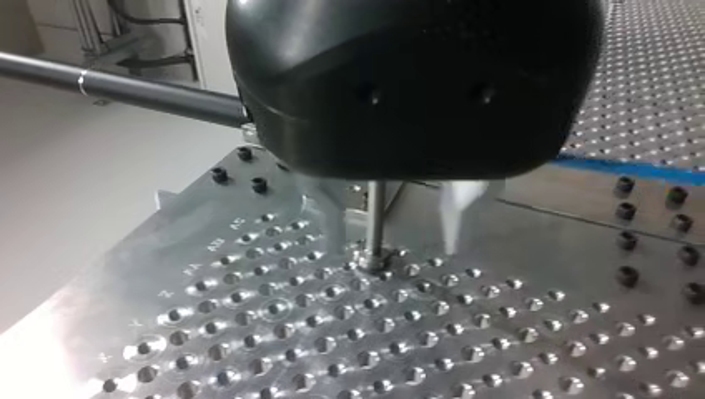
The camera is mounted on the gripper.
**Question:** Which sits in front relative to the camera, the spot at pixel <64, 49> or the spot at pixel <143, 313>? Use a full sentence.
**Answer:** Of the spot at pixel <64, 49> and the spot at pixel <143, 313>, the camera is closer to the spot at pixel <143, 313>.

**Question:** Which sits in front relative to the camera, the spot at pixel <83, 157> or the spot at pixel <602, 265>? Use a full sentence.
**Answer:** Of the spot at pixel <83, 157> and the spot at pixel <602, 265>, the camera is closer to the spot at pixel <602, 265>.

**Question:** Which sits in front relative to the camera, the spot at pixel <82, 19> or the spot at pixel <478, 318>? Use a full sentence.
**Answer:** Of the spot at pixel <82, 19> and the spot at pixel <478, 318>, the camera is closer to the spot at pixel <478, 318>.

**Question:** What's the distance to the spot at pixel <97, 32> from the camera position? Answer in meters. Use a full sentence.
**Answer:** The estimated depth of the spot at pixel <97, 32> from the camera is 1.90 metres.

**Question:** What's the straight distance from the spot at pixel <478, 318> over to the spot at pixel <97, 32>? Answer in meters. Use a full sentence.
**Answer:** Between the spot at pixel <478, 318> and the spot at pixel <97, 32>, the distance is 2.08 metres.

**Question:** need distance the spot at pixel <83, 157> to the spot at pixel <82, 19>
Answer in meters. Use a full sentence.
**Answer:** The Euclidean distance from the spot at pixel <83, 157> to the spot at pixel <82, 19> measures 0.54 metres.

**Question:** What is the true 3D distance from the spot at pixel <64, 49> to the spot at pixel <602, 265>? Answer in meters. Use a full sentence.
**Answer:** A straight line from the spot at pixel <64, 49> to the spot at pixel <602, 265> would be 2.69 metres long.

